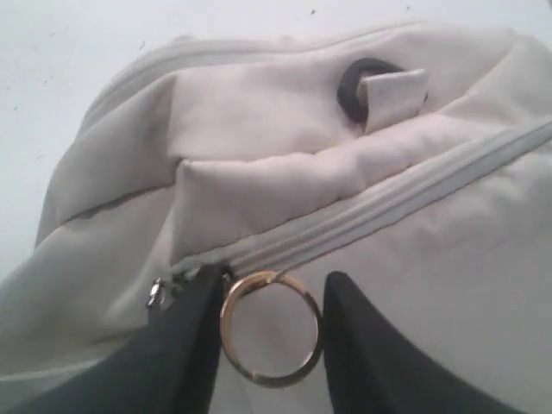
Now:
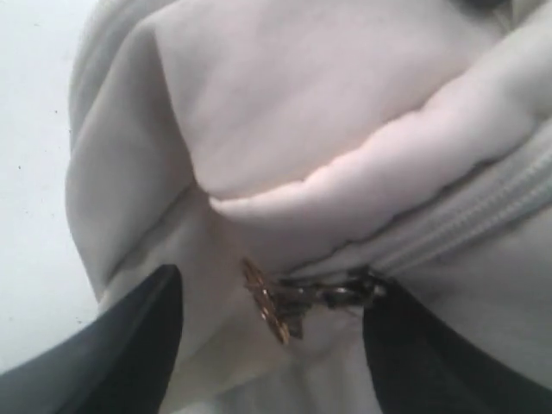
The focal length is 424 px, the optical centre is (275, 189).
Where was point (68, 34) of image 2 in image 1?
[44, 30]
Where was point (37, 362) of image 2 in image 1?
on the gripper
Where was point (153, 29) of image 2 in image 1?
[175, 76]
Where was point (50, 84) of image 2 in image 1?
[14, 63]
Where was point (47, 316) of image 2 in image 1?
out of view
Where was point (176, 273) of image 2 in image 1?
on the gripper
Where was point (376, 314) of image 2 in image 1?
on the gripper
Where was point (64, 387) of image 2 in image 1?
on the gripper
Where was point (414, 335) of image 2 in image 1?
on the gripper
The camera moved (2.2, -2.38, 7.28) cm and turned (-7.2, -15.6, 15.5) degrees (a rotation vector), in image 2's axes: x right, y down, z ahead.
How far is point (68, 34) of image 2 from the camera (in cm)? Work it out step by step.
Same point in image 1: (44, 30)
Lens distortion: small
With the camera's turn undone = (44, 30) rotated by (7.2, 15.6, -15.5) degrees = (132, 38)
Shift in x = 132 − 68 = 64 px
Pixels from centre = 132 − 275 = -143 px
Depth = (focal length × move right − pixels from centre × move ahead) / shift = (424 × 2.2 − (-143) × 7.28) / 64 = (932.8 − (-1041.04)) / 64 = 1973.84 / 64 = 30.8 cm
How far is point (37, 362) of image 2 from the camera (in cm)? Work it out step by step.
Same point in image 1: it moves with the camera, so can't triangulate
Depth ≈ 7.0 cm
